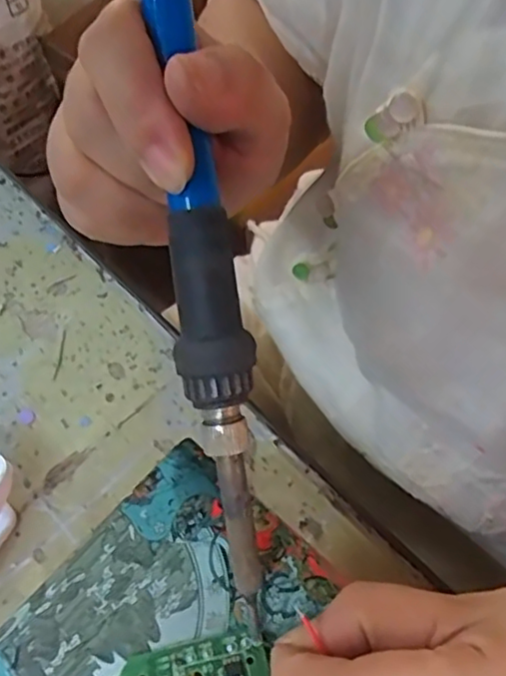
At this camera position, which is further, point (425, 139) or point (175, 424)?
point (175, 424)

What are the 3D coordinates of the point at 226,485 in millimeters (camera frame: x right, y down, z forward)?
(-8, 42, 182)

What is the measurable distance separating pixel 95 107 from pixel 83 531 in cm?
20.3

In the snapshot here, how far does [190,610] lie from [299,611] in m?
0.03

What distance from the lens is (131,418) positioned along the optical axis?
1.036 feet

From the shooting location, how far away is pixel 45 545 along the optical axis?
29.2 cm

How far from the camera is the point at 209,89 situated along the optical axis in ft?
0.51

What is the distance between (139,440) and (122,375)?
0.119 feet

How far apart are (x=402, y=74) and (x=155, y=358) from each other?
179 millimetres

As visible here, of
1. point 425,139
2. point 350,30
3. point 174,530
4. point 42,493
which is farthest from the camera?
point 42,493

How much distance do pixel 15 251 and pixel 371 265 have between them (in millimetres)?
205

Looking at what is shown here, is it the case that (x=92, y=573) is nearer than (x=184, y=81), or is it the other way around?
(x=184, y=81)

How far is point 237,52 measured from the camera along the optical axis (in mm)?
164

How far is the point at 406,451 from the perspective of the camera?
1.021 ft

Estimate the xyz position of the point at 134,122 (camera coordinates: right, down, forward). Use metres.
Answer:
(-0.030, -0.054, 0.158)

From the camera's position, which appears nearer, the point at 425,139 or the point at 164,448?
the point at 425,139

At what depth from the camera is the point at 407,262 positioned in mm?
251

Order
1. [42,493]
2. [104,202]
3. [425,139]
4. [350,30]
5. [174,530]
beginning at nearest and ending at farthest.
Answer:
[104,202], [174,530], [425,139], [350,30], [42,493]

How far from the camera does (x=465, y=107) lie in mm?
218

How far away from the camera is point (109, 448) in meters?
0.31

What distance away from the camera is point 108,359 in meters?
0.33

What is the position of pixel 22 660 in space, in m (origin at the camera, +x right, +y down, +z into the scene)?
(-0.068, 0.095, 0.188)

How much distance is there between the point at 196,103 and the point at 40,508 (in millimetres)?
216
